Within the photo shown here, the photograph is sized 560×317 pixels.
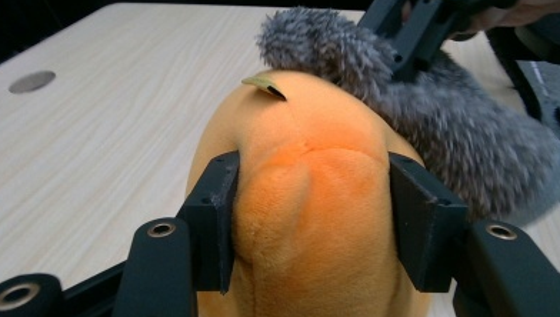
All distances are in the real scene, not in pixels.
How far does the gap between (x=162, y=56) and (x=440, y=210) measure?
1.287 feet

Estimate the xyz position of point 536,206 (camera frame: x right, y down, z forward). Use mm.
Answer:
(97, 18, 115)

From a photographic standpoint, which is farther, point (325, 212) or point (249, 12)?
point (249, 12)

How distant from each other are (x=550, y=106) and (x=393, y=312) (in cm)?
159.5

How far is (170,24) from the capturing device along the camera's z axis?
1.488 feet

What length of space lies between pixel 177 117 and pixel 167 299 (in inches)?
10.43

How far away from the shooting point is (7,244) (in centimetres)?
21.3

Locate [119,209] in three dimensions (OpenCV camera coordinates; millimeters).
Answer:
(-117, 37, 226)

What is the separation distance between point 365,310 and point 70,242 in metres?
0.210

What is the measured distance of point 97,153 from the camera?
10.62 inches

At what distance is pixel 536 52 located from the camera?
28.6 centimetres

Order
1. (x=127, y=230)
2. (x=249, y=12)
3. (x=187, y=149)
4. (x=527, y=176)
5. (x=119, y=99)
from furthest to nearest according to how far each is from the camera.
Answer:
1. (x=249, y=12)
2. (x=119, y=99)
3. (x=187, y=149)
4. (x=127, y=230)
5. (x=527, y=176)

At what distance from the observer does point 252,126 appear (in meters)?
0.093

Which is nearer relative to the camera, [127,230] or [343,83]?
[343,83]

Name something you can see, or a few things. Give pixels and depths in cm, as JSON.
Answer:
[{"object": "small glossy tag", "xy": [263, 84], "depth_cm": 9.9}, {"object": "orange plush", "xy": [316, 197], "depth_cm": 8.0}]

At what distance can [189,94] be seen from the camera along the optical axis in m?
0.321

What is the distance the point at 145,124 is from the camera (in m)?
0.293

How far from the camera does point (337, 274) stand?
78mm
